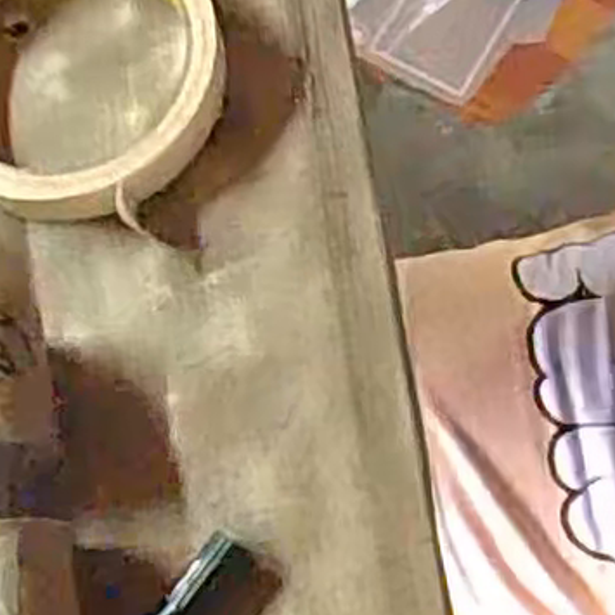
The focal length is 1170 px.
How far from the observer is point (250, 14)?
355mm

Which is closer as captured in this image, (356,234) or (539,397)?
(356,234)

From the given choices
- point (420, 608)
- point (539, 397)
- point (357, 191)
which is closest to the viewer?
point (420, 608)

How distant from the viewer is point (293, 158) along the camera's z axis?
0.344 metres

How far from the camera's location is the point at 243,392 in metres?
0.324

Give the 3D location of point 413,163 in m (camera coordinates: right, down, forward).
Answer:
(0.106, -0.144, 1.164)

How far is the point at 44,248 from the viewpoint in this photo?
34.3 centimetres

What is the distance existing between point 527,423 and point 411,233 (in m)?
0.651

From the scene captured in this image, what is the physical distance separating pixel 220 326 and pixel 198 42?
0.270 feet

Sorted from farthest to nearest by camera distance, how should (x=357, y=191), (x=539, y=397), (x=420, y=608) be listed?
1. (x=539, y=397)
2. (x=357, y=191)
3. (x=420, y=608)

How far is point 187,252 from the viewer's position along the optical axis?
1.109 ft

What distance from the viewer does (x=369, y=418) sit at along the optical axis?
323 mm

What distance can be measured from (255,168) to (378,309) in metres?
0.055

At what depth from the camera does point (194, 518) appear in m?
0.316

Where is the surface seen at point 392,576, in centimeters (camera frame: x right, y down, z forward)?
(2.3, 7.2, 31.3)

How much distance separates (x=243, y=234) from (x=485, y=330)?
202mm

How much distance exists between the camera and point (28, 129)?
35.0 cm

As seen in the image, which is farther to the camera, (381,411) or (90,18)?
(90,18)

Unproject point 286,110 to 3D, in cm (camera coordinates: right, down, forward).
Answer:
(-0.6, -5.9, 34.8)

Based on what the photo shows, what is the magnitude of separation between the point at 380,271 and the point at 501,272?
0.703 feet

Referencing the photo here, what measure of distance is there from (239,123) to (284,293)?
0.053m

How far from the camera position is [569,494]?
1.659 ft

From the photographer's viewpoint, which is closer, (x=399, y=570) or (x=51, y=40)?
(x=399, y=570)
